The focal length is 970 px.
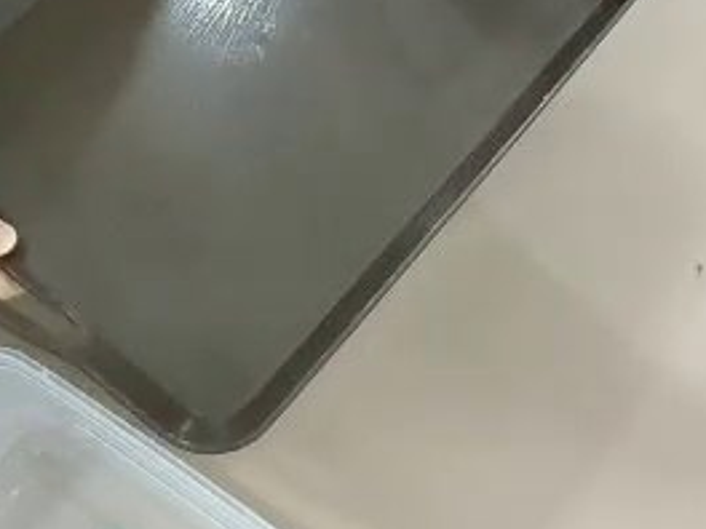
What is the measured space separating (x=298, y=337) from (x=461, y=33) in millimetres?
220

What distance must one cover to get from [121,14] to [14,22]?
68mm

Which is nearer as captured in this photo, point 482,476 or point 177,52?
point 177,52

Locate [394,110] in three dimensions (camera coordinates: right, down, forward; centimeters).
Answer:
(2.4, -8.9, 55.5)

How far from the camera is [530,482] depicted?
60.9 centimetres

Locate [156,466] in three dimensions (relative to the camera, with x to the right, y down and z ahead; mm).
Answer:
(-105, 108, 501)

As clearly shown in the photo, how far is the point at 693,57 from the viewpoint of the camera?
75.8cm

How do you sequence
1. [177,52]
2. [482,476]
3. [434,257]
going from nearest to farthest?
[177,52], [482,476], [434,257]

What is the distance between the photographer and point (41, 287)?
1.603 ft

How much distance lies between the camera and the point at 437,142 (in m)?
0.549

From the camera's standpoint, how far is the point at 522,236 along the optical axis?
2.220 feet

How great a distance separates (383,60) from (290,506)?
28.0cm

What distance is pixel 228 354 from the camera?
49.0 centimetres

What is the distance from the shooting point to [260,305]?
0.503 meters

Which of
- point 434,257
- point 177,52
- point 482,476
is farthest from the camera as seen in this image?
point 434,257

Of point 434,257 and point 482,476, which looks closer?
point 482,476

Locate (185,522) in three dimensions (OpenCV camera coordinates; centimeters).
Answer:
(-10.3, 16.0, 57.7)

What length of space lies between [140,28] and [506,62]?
223 mm

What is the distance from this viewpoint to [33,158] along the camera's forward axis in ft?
1.722

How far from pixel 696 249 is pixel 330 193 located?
311mm

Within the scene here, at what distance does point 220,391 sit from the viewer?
1.581ft

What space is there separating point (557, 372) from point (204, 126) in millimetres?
286
